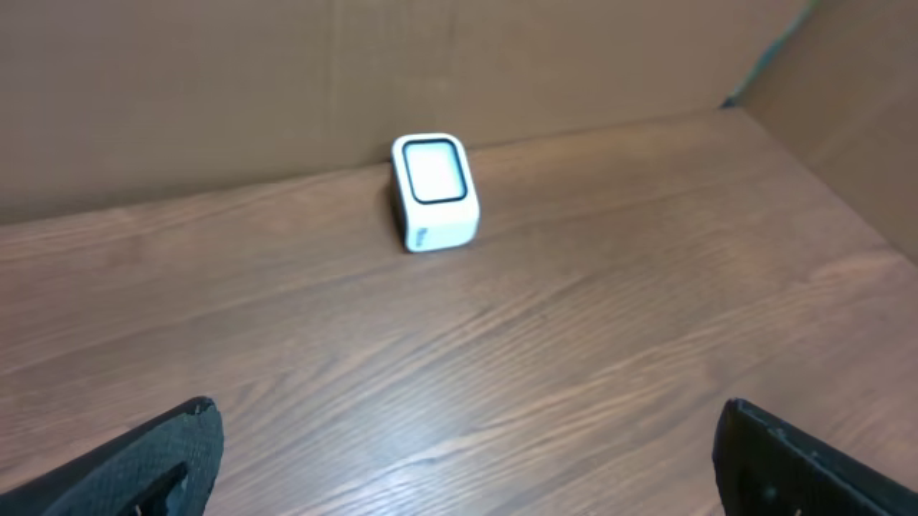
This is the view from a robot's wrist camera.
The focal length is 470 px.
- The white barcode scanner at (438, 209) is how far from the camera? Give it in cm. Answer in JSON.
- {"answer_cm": 54.4}
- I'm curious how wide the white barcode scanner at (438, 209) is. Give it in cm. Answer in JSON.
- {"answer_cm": 9.5}
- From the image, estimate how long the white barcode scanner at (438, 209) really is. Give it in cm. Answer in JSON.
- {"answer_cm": 14.1}
